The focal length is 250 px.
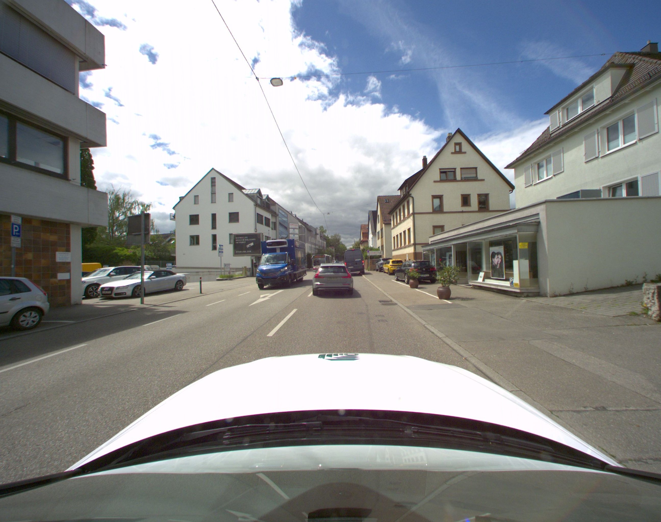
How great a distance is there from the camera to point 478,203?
23.1 m

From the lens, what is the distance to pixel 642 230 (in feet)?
25.9

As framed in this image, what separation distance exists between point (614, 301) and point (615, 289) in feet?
5.89

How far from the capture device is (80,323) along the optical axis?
729 centimetres

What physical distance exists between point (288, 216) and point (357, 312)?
43.4m

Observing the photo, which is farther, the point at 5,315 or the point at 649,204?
the point at 649,204

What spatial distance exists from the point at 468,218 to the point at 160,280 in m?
24.8

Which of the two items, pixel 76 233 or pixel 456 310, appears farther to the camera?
pixel 76 233

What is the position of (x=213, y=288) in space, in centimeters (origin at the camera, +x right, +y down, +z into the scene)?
(-806, 192, 1640)

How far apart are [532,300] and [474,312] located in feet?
8.53

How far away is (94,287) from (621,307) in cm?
2111

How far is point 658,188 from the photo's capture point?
31.8ft

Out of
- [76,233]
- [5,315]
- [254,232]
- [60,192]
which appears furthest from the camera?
[254,232]

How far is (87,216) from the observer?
1053 centimetres

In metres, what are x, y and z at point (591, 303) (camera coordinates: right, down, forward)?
(6.77, 1.16, 6.54)

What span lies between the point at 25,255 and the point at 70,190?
9.30 ft

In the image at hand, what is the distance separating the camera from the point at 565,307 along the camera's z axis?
21.4 feet

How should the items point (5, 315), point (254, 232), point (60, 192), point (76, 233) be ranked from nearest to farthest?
point (5, 315) → point (60, 192) → point (76, 233) → point (254, 232)

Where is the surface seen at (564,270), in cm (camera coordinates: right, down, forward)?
(738, 36, 795)

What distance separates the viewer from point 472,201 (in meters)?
23.2

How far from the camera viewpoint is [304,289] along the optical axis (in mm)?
13588

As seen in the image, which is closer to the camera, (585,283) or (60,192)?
(585,283)

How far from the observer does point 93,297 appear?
13119mm
